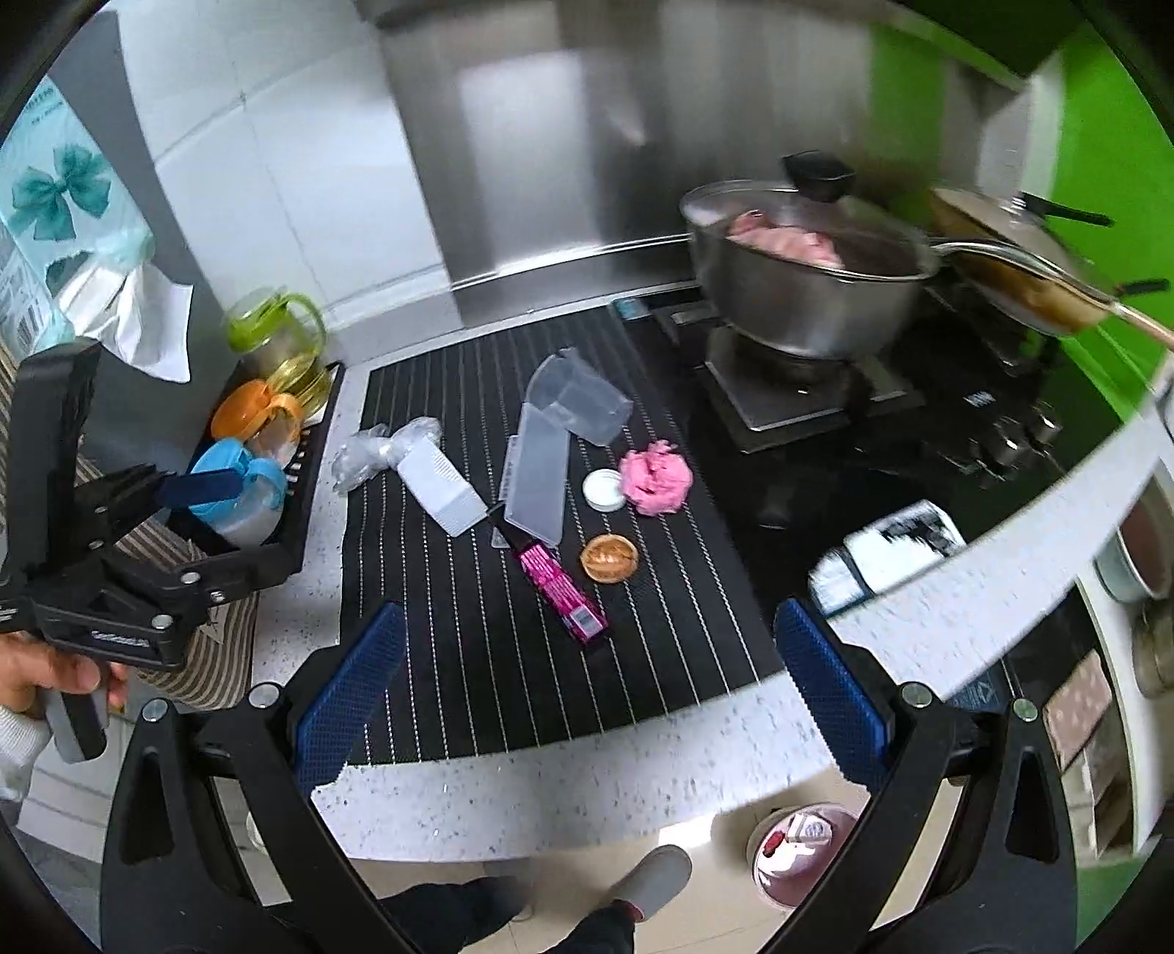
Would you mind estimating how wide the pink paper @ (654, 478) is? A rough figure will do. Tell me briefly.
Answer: roughly 2 inches
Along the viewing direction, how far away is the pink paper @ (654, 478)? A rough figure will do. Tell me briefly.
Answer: Around 13 inches.
